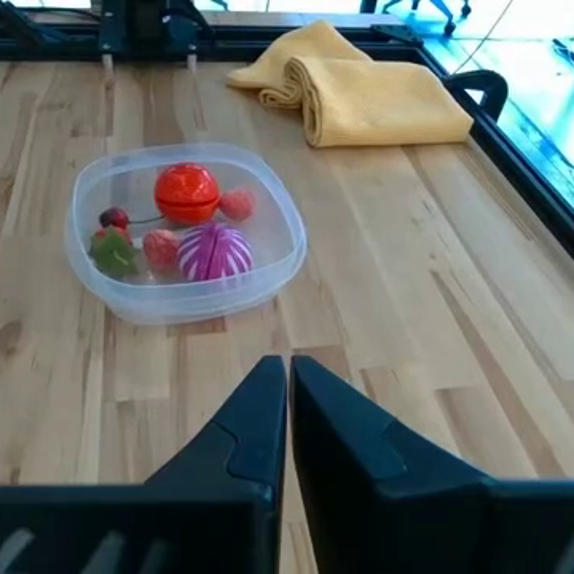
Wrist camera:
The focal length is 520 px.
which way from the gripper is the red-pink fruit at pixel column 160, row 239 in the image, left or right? left
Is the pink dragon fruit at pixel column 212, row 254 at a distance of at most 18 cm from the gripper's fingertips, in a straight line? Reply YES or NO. NO
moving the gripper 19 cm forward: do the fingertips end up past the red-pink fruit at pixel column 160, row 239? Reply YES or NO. NO
